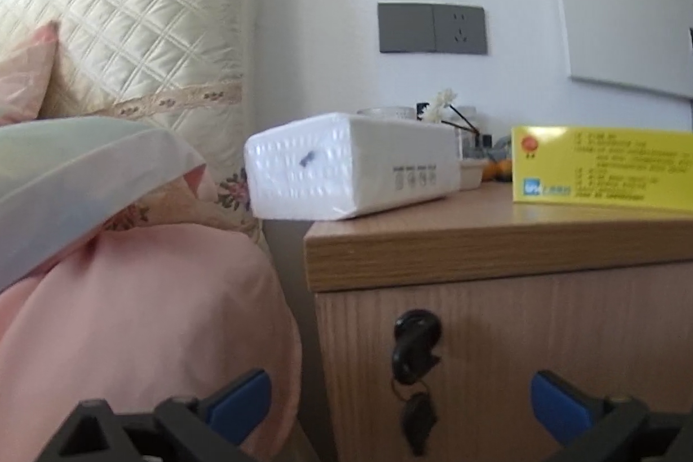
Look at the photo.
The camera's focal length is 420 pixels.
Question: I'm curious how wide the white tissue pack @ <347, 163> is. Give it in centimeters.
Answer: 5.4 centimeters

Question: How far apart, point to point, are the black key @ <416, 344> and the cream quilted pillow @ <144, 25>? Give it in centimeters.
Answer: 51.6 centimeters

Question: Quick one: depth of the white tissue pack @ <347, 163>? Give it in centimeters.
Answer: 20.8 centimeters

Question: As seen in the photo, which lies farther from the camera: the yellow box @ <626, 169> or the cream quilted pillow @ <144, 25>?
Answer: the cream quilted pillow

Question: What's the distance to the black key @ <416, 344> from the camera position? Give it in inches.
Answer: 6.9 inches

